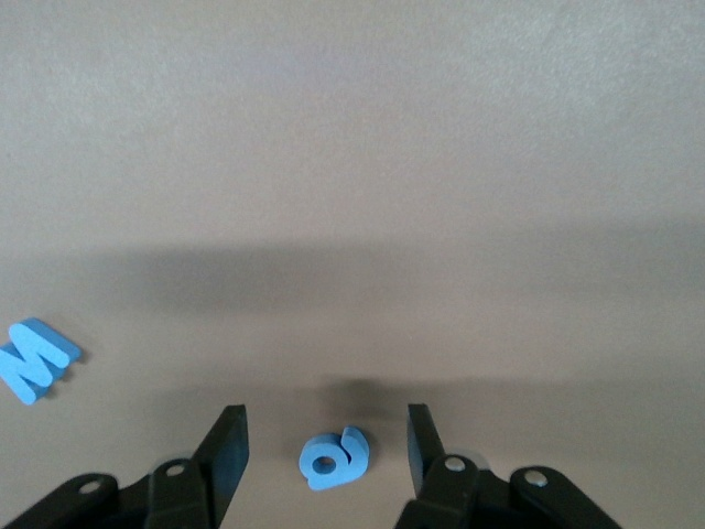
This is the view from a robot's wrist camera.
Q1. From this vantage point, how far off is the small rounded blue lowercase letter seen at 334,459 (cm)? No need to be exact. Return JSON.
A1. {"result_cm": 20}

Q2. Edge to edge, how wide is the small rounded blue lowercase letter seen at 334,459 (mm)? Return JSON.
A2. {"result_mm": 24}

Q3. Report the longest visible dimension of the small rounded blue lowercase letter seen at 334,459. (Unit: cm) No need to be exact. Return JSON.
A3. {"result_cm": 3}

